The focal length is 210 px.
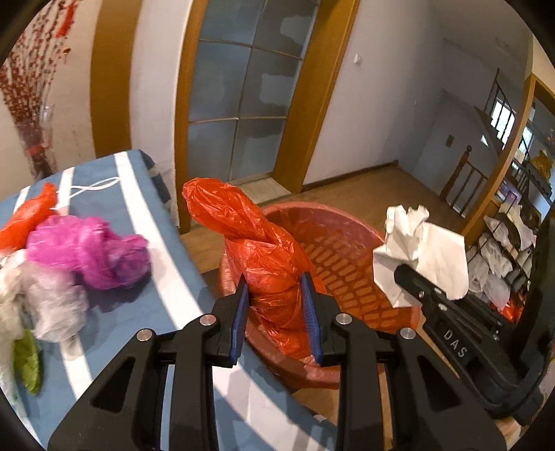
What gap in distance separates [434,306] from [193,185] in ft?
0.544

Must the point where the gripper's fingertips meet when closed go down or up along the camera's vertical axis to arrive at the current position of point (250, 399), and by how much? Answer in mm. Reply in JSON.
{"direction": "down", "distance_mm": 102}

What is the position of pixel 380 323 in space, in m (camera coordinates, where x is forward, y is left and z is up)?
(0.292, -0.167, -0.159)

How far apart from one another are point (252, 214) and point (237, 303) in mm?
50

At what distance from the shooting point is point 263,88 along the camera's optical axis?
1.235m

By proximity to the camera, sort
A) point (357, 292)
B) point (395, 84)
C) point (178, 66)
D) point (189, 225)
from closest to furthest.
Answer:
point (357, 292)
point (178, 66)
point (189, 225)
point (395, 84)

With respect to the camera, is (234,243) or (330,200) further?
(330,200)

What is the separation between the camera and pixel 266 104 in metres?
1.338

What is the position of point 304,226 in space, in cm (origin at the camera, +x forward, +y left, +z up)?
(37.1, -4.7, -0.2)

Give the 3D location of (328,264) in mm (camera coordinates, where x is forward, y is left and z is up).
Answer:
(416, -102, -78)

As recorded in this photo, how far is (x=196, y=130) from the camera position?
45.03 inches

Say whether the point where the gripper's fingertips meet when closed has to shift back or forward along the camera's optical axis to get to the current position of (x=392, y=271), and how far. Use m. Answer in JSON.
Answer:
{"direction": "forward", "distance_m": 0.038}

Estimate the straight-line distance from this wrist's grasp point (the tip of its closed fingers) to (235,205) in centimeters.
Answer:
5.3

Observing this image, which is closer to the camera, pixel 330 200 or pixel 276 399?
pixel 276 399

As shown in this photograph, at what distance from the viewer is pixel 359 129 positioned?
1821 millimetres

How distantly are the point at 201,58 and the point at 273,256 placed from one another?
123.7cm

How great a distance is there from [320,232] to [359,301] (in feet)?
0.512

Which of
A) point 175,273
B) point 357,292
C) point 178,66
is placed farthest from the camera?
point 178,66

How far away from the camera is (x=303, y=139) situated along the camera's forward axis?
1493 mm

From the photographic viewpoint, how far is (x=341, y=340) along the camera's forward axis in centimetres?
6.6

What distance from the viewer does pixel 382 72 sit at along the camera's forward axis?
4.690 ft

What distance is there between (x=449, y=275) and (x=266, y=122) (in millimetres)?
1567

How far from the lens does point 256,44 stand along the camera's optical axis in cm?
95.0

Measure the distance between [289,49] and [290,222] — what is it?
56.11 inches

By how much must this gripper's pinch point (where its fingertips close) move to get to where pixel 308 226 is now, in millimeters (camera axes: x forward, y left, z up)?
(241, -56, 34)

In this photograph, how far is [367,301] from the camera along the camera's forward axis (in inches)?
13.76

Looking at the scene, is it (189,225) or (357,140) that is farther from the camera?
(357,140)
